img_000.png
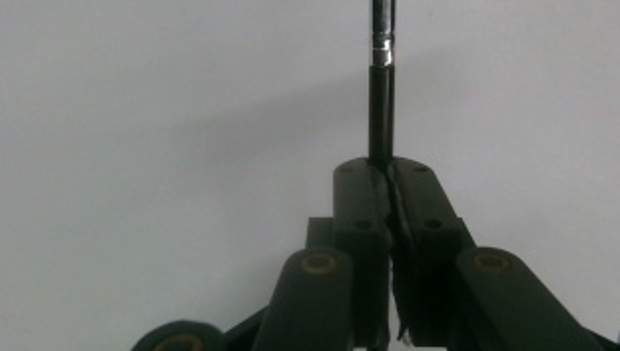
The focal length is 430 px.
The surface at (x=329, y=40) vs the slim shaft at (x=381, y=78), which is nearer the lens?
The slim shaft at (x=381, y=78).
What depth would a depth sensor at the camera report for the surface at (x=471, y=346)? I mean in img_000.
Around 69 millimetres.
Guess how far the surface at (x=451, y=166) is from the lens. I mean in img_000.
Around 173 millimetres.
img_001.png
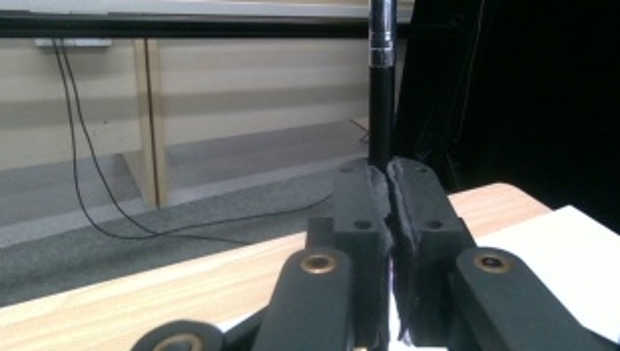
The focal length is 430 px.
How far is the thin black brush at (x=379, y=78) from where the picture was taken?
Around 107 millimetres.
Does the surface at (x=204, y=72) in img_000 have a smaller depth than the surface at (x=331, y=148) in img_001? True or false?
True.
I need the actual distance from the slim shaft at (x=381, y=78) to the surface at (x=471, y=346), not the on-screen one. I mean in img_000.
Around 62 millimetres.
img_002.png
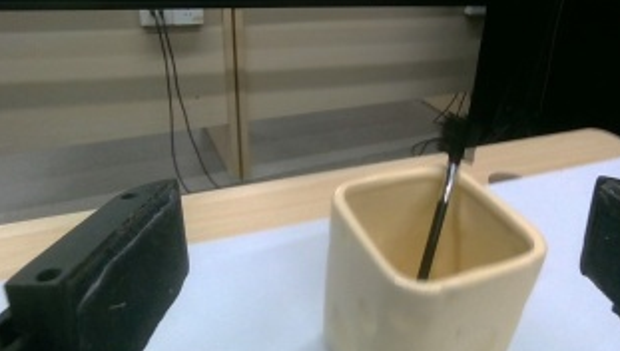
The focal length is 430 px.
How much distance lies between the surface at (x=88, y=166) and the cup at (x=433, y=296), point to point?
Around 1705 millimetres.
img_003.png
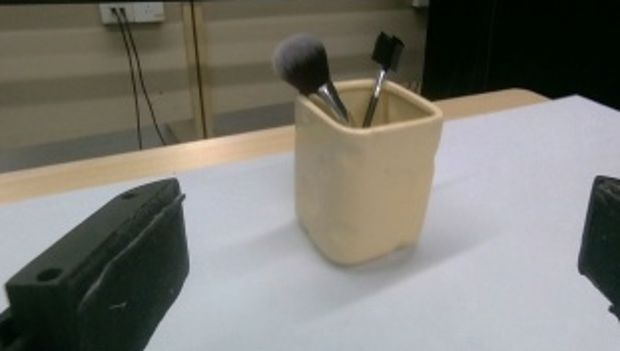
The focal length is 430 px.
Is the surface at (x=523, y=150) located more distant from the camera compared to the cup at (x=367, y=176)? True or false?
True.
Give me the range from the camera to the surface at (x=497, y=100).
Around 669 millimetres.
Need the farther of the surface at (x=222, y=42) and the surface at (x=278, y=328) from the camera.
The surface at (x=222, y=42).
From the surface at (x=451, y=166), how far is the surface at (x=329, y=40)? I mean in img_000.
Around 71 millimetres.
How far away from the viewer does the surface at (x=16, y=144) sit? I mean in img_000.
Around 153 millimetres.
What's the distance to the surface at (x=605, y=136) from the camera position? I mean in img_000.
Around 185 millimetres.
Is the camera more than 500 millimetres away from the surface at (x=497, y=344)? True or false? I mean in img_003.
False.
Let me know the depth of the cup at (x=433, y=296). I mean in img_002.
Around 162 millimetres.
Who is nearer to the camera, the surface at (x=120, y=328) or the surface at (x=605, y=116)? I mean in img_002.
The surface at (x=120, y=328).
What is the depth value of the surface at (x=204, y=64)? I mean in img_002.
Around 1355 millimetres.
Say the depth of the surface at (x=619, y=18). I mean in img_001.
Around 942 millimetres.
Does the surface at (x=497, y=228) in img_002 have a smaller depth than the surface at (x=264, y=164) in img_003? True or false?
True.
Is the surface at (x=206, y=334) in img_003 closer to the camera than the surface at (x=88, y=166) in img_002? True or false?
True.
